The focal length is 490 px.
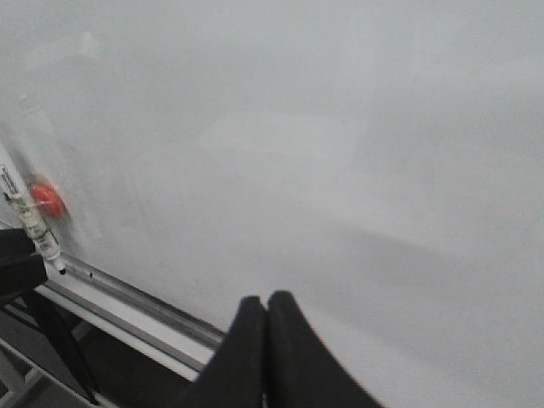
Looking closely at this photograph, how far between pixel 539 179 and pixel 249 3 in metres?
0.112

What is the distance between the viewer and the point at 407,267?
0.204 metres

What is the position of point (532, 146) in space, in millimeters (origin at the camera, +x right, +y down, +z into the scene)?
(78, -17, 147)

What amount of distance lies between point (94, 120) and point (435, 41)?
19.3 cm

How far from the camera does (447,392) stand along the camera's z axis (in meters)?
0.238

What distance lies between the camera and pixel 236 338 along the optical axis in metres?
0.091

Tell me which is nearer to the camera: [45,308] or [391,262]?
[391,262]

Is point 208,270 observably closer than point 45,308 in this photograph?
Yes

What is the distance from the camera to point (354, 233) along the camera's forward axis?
209 millimetres

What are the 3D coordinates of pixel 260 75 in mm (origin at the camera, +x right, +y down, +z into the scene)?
(-5, -50, 188)

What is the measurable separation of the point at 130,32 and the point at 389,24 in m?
0.119

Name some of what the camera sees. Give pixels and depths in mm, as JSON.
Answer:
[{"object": "marker", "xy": [8, 184], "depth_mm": 338}]

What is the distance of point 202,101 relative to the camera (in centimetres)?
21.3

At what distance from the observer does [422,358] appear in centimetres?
23.3

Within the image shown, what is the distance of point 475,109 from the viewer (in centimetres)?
15.0

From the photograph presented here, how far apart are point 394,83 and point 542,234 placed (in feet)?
0.228

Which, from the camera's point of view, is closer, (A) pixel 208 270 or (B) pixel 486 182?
(B) pixel 486 182

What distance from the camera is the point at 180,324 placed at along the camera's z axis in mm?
366
